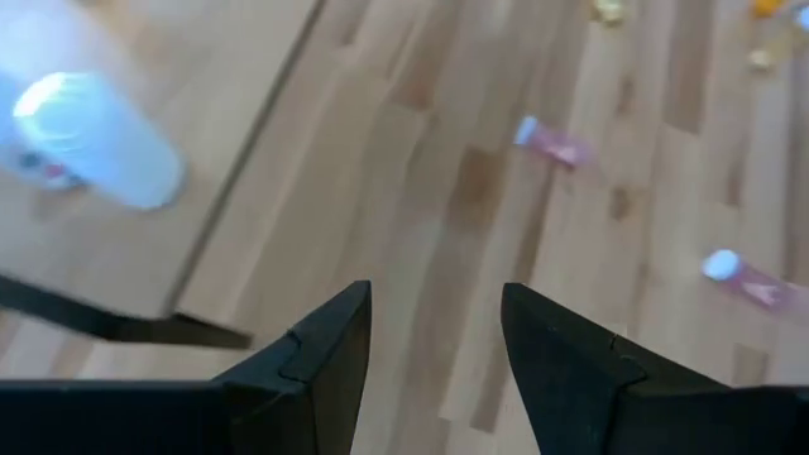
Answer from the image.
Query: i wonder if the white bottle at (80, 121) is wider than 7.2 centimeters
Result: No
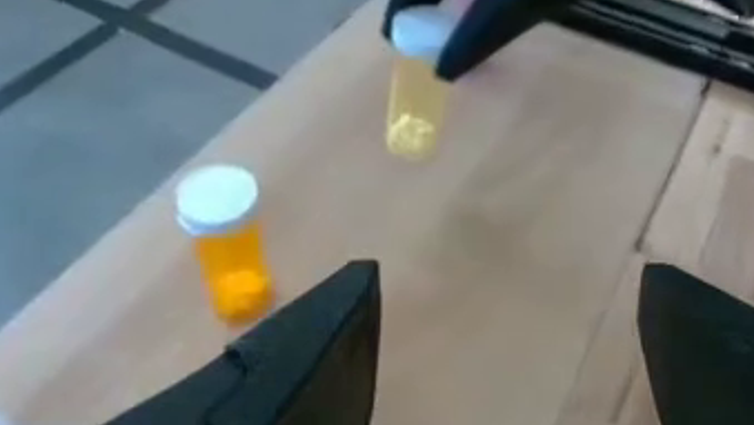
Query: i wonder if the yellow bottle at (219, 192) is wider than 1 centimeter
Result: Yes
